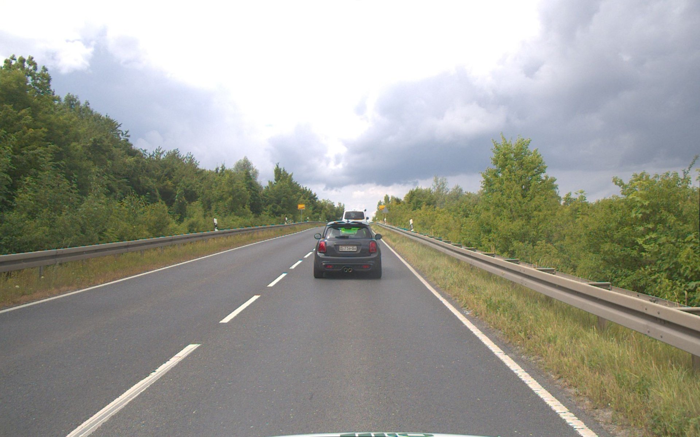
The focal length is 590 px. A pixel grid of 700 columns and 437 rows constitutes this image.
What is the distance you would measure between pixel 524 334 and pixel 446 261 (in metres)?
9.96

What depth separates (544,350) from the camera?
6581 mm

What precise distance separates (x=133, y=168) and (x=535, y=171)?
50294 mm

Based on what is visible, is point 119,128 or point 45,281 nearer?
point 45,281

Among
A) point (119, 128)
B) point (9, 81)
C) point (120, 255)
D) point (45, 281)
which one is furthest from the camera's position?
point (119, 128)

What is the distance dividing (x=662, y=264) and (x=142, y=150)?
5963 cm

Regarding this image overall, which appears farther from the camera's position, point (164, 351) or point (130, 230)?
point (130, 230)

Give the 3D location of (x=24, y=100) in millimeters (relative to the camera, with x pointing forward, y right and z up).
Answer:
(31114, -17516, 5778)

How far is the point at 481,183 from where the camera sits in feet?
72.4

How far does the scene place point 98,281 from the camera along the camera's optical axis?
1329 cm

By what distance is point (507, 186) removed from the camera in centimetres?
1841

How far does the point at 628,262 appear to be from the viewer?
1081 cm

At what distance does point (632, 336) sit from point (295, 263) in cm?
1442

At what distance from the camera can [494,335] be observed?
7.84 metres

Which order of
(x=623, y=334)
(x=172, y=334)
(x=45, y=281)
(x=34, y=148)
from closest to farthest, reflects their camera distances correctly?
1. (x=623, y=334)
2. (x=172, y=334)
3. (x=45, y=281)
4. (x=34, y=148)

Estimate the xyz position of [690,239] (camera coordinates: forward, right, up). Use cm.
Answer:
(777, 442, -31)

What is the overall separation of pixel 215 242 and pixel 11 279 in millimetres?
16173

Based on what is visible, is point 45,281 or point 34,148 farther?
point 34,148

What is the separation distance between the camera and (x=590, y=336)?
6.63 m

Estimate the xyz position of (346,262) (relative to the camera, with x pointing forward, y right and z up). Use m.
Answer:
(14.18, -0.22, -1.10)

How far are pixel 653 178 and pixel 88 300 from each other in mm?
10422

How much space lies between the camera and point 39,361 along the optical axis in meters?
6.28

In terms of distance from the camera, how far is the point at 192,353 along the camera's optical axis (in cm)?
664
